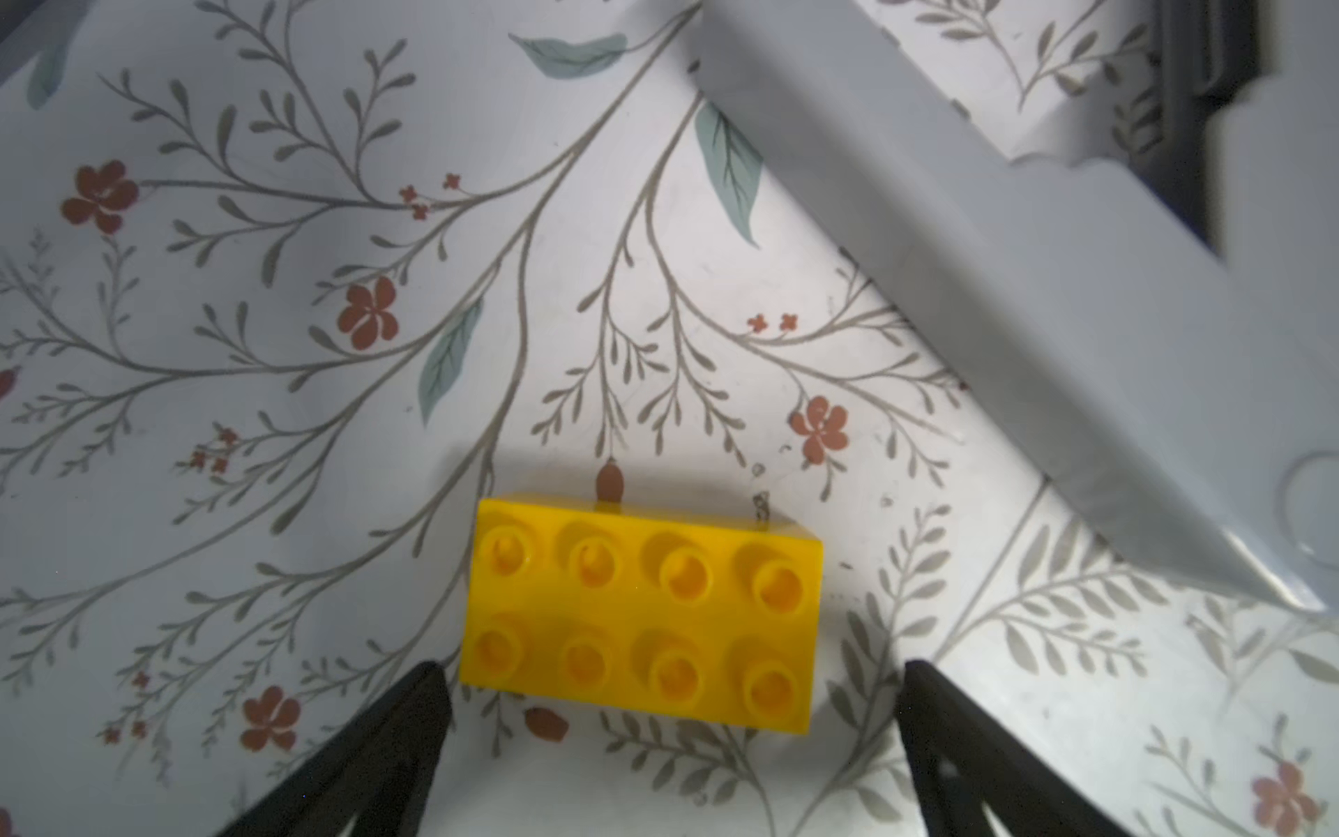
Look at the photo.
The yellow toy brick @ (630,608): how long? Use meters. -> close to 0.064 meters
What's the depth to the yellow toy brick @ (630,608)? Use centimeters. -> About 8.7 centimeters.
